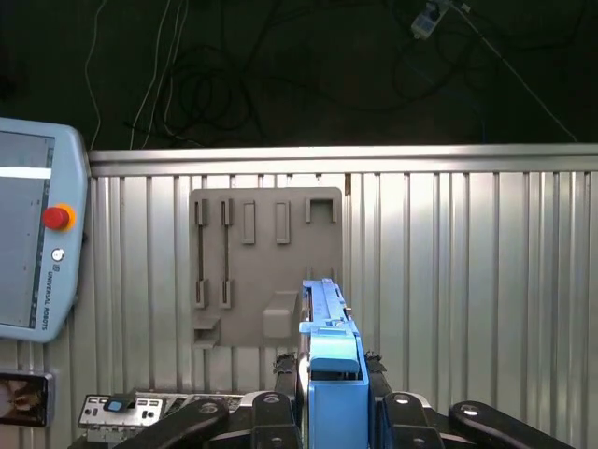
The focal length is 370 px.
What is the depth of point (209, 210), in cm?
50.2
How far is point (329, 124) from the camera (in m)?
1.320
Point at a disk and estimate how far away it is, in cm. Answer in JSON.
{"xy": [326, 313], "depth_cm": 17.5}
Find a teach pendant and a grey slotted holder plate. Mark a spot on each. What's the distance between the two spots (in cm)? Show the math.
Teach pendant: pixel (37, 243), depth ≈ 49.3 cm
Grey slotted holder plate: pixel (266, 267), depth ≈ 50.3 cm
Difference across the image ≈ 31.0 cm
Depth difference = 50.3 - 49.3 = 1.0 cm
Distance = sqrt(difference across the image^2 + depth difference^2) = sqrt(31.0^2 + 1.0^2) = 31.0 cm
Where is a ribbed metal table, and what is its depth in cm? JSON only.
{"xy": [467, 282], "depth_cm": 49.9}
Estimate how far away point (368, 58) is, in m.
1.302
